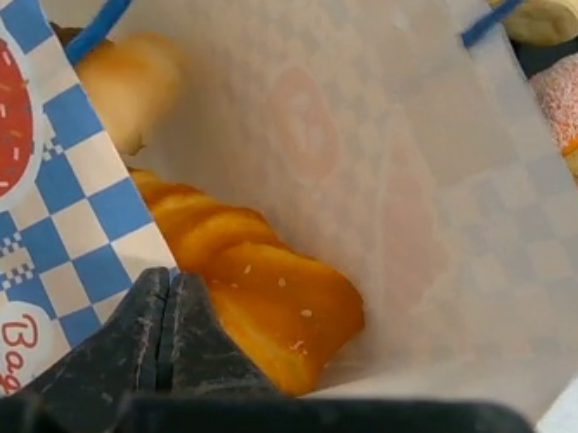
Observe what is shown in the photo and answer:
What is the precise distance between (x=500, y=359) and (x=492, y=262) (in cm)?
3.0

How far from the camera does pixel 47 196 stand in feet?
0.541

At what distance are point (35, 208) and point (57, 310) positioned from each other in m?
0.027

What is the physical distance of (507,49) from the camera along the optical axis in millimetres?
199

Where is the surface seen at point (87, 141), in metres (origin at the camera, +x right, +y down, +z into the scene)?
(-0.048, -0.018, 0.158)

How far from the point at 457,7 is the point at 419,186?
0.061 meters

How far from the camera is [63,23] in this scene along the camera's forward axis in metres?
0.416

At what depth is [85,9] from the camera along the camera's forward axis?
0.423 metres

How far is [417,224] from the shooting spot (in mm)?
244

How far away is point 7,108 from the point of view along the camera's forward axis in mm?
168

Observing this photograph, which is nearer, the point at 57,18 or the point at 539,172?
the point at 539,172

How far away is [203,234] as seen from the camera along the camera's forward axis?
30.0 centimetres

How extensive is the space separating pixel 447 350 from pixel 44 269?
143 millimetres

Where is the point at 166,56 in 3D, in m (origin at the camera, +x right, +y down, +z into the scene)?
(-0.065, -0.085, 0.355)

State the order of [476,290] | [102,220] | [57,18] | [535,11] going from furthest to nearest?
[535,11]
[57,18]
[476,290]
[102,220]

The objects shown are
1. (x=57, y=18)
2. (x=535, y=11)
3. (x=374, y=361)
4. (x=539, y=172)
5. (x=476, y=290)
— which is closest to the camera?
(x=539, y=172)

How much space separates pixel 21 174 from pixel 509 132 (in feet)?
0.449

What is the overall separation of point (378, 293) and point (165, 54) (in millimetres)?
173

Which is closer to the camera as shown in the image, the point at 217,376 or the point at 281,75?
the point at 217,376

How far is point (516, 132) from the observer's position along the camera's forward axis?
203 millimetres

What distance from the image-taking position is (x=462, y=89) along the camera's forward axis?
21.2 centimetres

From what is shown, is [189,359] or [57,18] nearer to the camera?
[189,359]

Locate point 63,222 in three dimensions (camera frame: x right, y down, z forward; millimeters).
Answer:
(-56, 2, 163)
